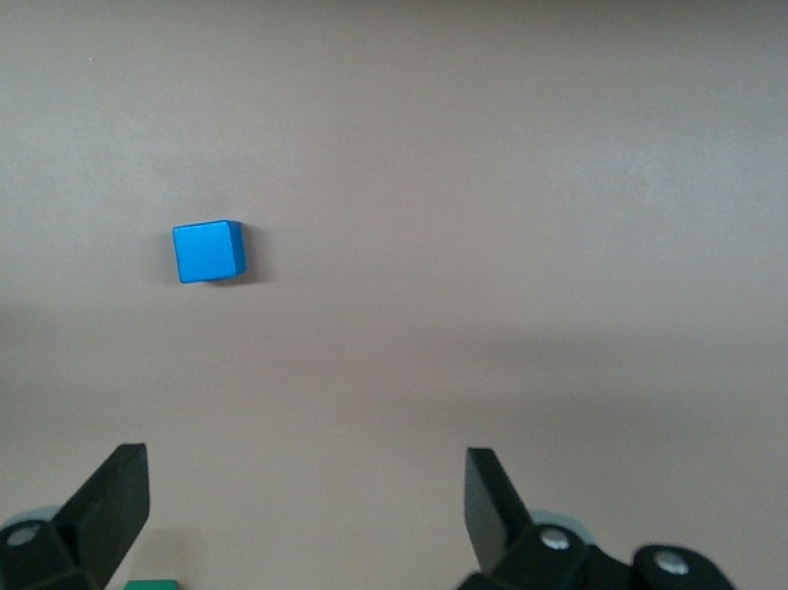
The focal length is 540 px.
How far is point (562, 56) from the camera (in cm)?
48.8
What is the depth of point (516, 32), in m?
0.487
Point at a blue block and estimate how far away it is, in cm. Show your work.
Position in the image: (209, 248)
Edge pixels: (206, 223), (213, 279)
Apparent size = sqrt((213 - 206)^2 + (279 - 223)^2) = 56 px
Real size: about 4.7 cm
Depth = focal length * real size / apparent size = 540 * 4.7 / 56 = 45.3 cm
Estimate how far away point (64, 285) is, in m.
0.508
